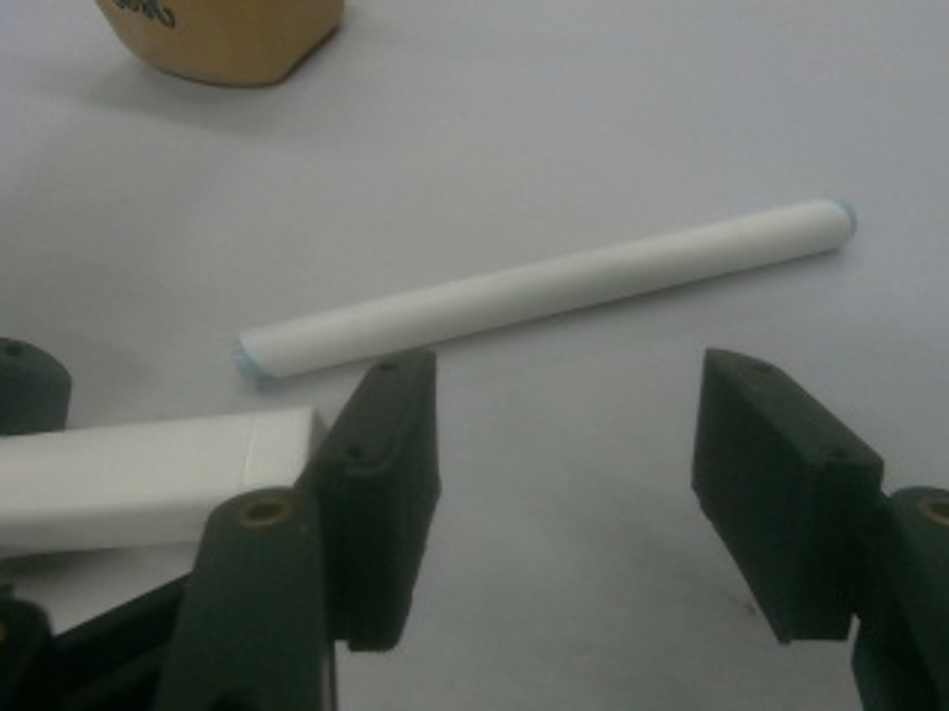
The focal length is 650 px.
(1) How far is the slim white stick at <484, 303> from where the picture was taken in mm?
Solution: 147 millimeters.
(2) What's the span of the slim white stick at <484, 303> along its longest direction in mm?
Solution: 145 millimeters.
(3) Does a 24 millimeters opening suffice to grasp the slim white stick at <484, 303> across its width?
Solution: Yes.
